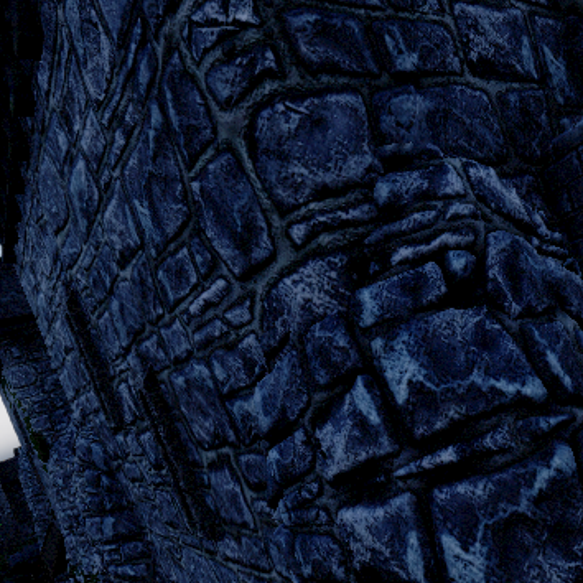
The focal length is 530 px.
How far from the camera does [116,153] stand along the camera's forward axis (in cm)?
479

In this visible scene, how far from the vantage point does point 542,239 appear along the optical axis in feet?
10.4

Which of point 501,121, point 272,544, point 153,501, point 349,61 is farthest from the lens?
point 153,501

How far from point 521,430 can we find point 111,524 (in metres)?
8.74

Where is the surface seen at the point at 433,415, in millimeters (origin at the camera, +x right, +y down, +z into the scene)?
(656, 576, 2296)

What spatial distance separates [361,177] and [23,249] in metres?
8.29

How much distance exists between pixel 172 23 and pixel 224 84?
0.59 m

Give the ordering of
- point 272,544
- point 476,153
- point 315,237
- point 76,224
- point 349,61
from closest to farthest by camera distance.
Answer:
point 315,237
point 349,61
point 476,153
point 272,544
point 76,224

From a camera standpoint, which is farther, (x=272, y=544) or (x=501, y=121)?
(x=272, y=544)

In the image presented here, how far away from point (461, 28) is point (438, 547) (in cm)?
334

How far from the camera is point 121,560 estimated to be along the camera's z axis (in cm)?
899

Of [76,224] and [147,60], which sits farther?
[76,224]

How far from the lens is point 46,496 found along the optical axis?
80.1ft

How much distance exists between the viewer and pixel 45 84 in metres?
5.93

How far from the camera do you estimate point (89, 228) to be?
239 inches

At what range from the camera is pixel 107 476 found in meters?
9.26

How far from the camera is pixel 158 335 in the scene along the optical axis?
5.17 metres

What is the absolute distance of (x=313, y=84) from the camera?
299 centimetres

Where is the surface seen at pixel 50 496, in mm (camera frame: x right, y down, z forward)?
(-9858, 8696, 22820)

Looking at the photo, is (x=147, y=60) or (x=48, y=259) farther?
(x=48, y=259)

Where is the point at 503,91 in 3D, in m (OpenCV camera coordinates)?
(1.52, -1.39, 3.78)

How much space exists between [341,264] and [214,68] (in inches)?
50.0

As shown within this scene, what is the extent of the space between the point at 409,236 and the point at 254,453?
2192 mm
